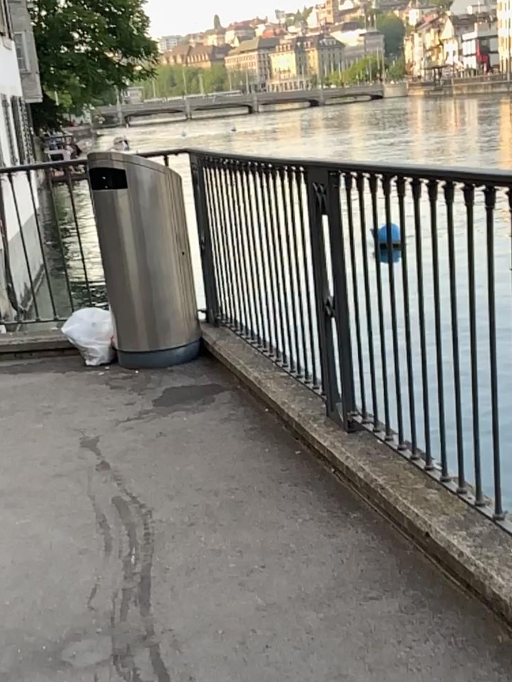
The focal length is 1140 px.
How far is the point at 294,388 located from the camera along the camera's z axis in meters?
4.87

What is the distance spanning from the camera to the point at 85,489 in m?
4.33

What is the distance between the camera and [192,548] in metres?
3.63

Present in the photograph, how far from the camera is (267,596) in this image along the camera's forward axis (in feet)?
10.6

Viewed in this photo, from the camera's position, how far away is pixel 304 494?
4.06 meters

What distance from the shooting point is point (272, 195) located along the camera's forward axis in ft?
15.9

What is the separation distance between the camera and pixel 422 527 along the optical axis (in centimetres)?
347
